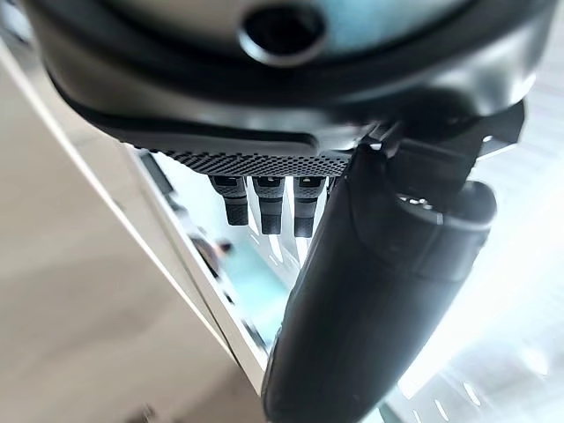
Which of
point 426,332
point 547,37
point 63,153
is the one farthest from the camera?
point 63,153

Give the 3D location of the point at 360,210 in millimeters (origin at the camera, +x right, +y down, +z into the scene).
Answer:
(15, -3, 59)

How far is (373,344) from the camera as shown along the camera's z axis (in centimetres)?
6.7

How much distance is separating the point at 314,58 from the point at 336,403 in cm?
8.5

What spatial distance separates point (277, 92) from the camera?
0.156 feet

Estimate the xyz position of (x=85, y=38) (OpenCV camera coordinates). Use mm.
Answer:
(-32, -28, 40)

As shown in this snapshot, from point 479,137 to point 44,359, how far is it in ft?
0.768

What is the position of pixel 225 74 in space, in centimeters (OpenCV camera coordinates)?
(-1.2, -2.5, 4.6)

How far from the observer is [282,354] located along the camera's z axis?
0.265 ft

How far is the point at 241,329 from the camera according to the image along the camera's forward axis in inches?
11.87

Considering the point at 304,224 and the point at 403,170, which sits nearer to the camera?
the point at 403,170

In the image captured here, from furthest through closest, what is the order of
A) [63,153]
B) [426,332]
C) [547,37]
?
[63,153] → [426,332] → [547,37]

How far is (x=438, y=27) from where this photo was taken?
0.040 metres

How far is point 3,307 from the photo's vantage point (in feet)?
0.452

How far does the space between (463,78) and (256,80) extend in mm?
35

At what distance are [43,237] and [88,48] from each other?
0.141 m

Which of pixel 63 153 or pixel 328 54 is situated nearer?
pixel 328 54

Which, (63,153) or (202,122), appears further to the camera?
(63,153)

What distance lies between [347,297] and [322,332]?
0.013 meters

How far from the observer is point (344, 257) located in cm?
6.3

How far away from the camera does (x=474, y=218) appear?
0.175 feet

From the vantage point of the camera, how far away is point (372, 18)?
0.039 m
